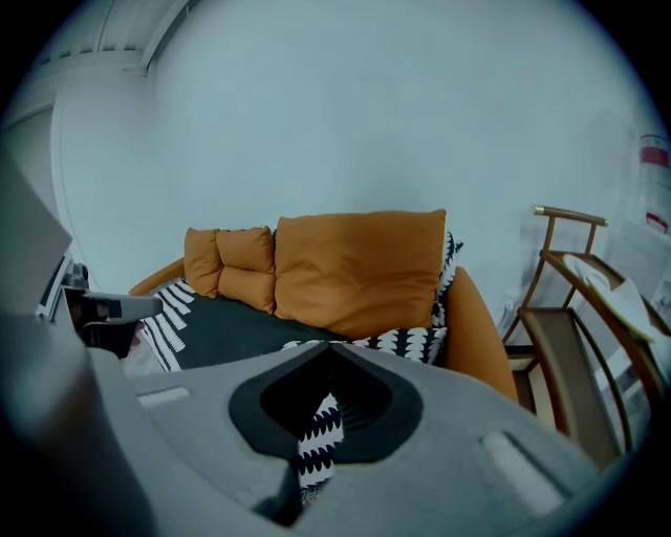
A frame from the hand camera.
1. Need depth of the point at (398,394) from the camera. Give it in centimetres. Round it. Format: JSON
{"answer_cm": 5}
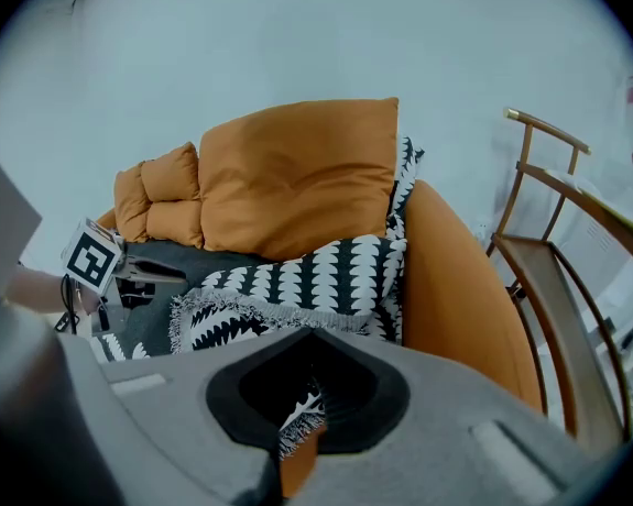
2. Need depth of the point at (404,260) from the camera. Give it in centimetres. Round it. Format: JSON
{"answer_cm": 29}
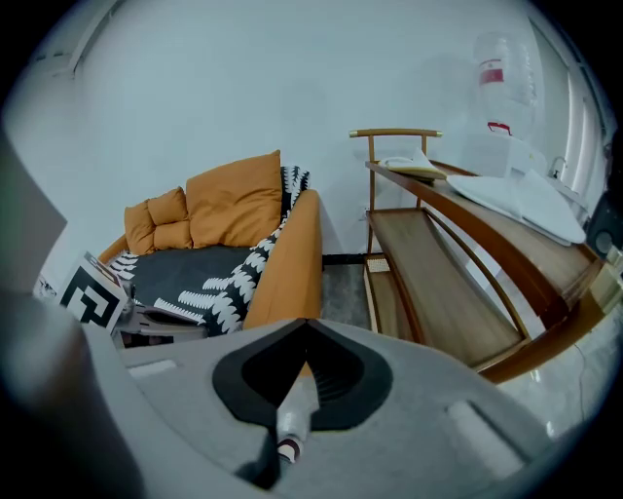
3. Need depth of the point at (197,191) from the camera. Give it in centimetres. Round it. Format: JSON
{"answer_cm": 55}
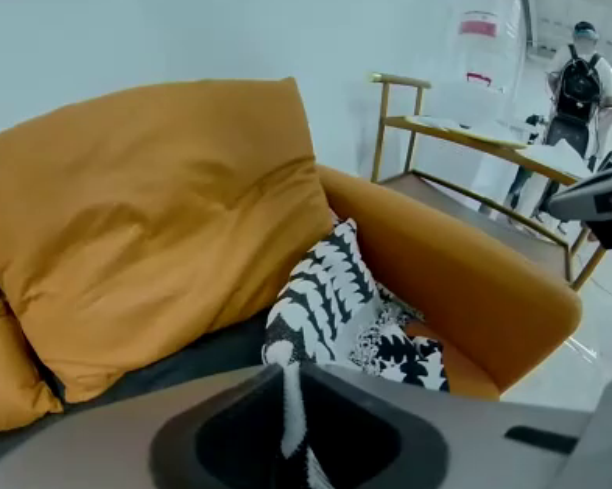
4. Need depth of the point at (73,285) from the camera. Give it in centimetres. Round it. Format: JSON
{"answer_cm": 19}
